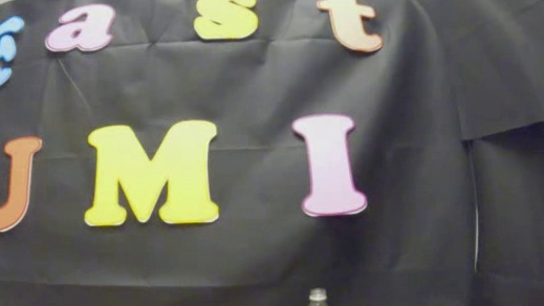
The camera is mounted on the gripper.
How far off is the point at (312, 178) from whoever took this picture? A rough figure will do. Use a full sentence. The estimated depth of the point at (312, 178) from the camera is 84 cm.
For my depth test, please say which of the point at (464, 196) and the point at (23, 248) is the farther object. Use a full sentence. Given the point at (464, 196) and the point at (23, 248), the farther one from the lens is the point at (464, 196).
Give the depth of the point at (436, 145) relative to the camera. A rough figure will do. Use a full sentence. The point at (436, 145) is at a depth of 91 cm.
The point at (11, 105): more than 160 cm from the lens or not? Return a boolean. False
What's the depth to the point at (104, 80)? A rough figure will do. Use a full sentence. From where the picture was taken, the point at (104, 80) is about 87 cm away.
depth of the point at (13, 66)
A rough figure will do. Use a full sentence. The point at (13, 66) appears at a camera distance of 82 cm.
